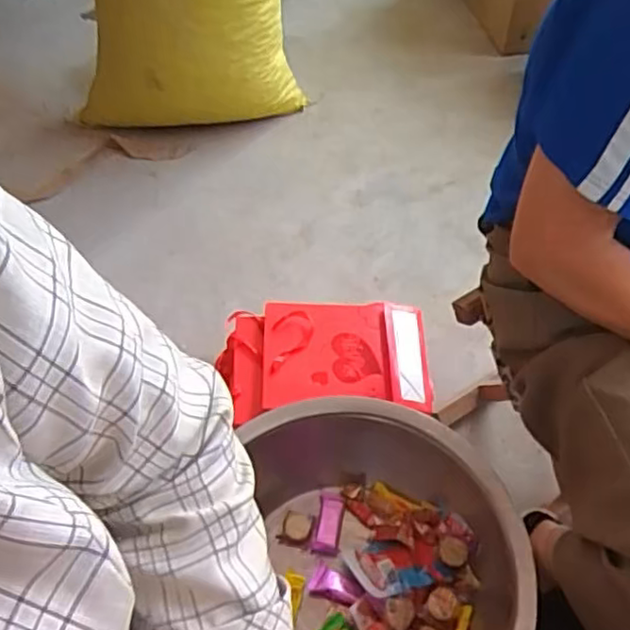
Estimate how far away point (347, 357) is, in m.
1.008
